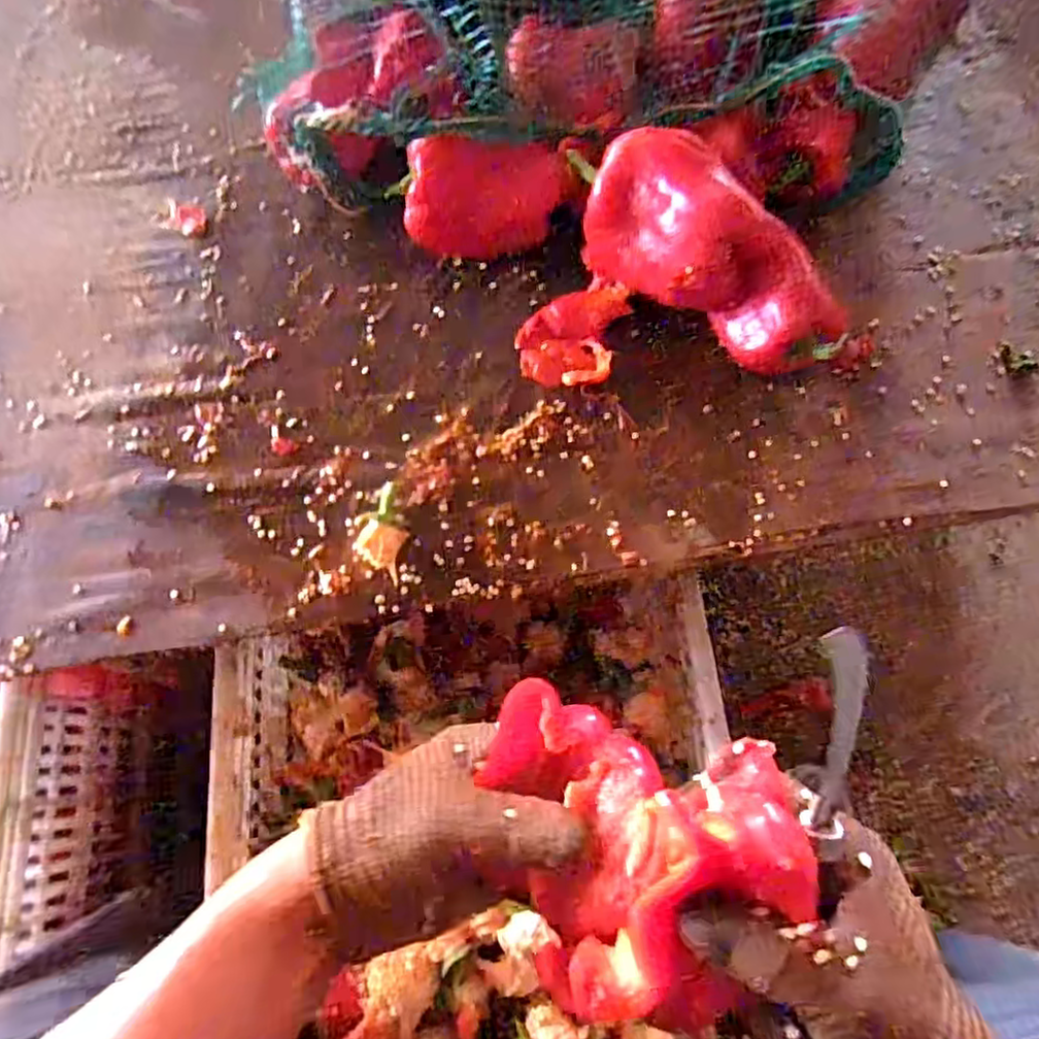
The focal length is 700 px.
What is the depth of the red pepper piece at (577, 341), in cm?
52.1
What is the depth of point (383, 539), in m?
0.460
